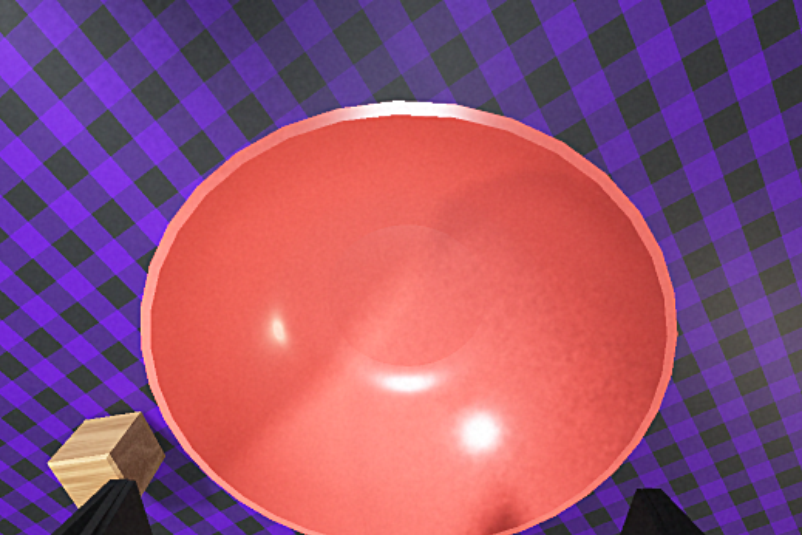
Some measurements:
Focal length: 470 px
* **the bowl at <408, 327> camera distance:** 206 mm.
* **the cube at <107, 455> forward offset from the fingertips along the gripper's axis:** 90 mm.
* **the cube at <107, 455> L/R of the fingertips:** Left.
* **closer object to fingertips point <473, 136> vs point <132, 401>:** Point <473, 136>.
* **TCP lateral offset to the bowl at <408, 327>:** Right: 6 mm.
